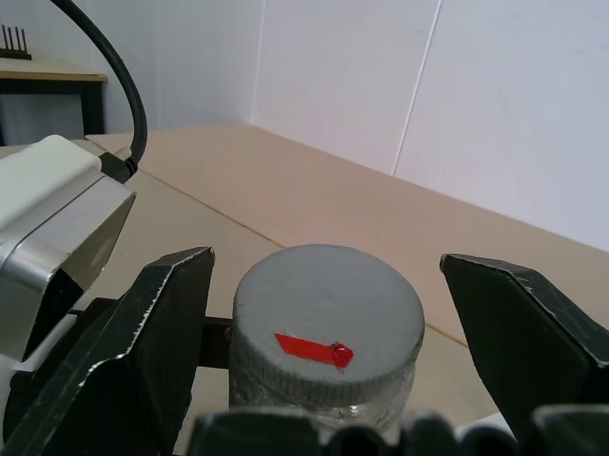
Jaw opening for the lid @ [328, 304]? 41 mm
